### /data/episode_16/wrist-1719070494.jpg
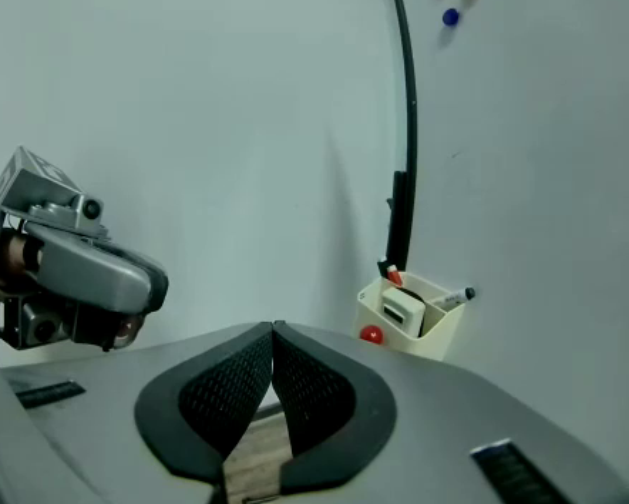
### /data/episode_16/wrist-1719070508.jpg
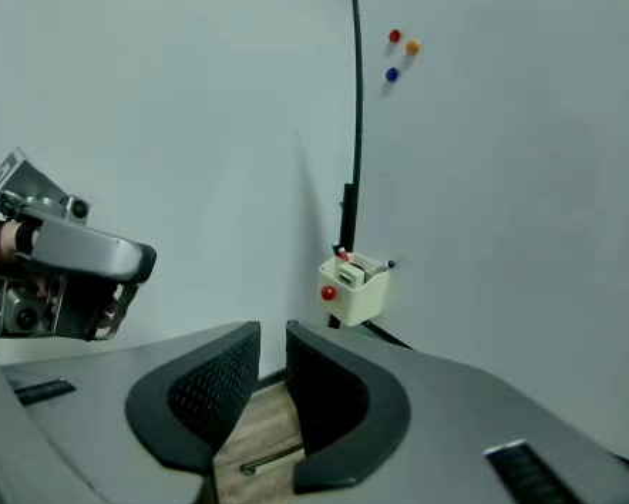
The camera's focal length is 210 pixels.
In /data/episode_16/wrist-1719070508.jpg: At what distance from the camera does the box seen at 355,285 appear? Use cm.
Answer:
about 40.5 cm
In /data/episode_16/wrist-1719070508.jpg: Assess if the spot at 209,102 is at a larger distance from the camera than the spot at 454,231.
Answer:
yes
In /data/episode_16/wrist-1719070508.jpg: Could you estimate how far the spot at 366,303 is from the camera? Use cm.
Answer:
about 43.5 cm
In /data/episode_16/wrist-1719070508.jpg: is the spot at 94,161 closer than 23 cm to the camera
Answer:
no
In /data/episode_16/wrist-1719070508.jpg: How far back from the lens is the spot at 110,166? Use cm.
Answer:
about 45.4 cm
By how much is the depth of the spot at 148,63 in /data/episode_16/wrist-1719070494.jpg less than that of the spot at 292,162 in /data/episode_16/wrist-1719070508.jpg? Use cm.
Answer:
51.9 cm
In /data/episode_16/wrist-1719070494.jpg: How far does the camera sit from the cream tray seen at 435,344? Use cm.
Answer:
about 25.9 cm
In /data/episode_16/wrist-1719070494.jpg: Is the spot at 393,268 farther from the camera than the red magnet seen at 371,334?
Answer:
yes
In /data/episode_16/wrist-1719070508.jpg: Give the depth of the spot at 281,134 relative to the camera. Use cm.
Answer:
about 80.3 cm
